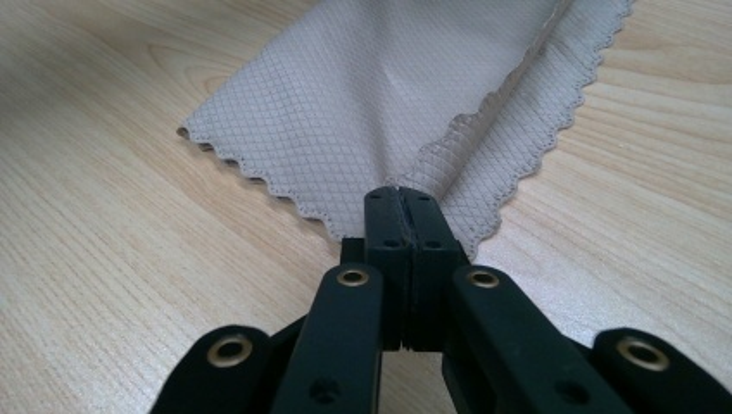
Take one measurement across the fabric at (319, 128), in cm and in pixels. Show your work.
Physical size ≈ 14.2 cm
Edge pixels: (182, 128), (558, 128)
Apparent size = 558 - 182 = 376 px
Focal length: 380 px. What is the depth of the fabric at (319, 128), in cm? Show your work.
Distance from the camera = focal length * physical size / apparent size = 380 * 14.2 / 376 = 14.4 cm
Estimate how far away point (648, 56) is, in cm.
15.7
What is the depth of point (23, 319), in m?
0.11
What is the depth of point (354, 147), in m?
0.12
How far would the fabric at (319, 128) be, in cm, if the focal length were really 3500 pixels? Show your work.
Distance from the camera = focal length * physical size / apparent size = 3500 * 14.2 / 376 = 132.2 cm
